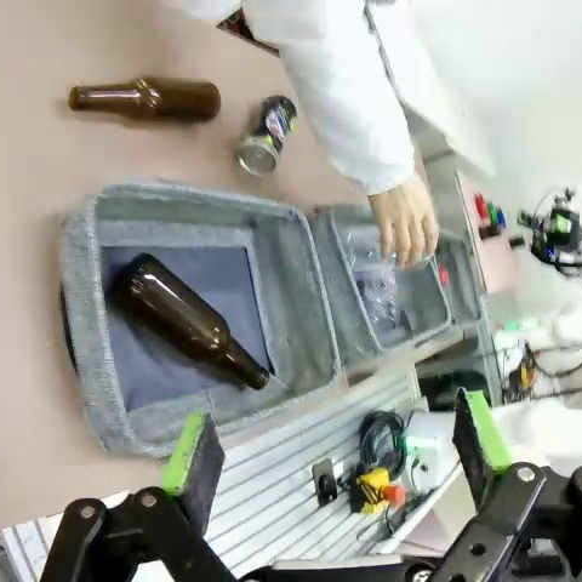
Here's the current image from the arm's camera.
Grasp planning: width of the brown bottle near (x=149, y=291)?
5.2 cm
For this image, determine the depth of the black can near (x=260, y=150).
55.6 cm
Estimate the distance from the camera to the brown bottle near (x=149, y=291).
37.3 cm
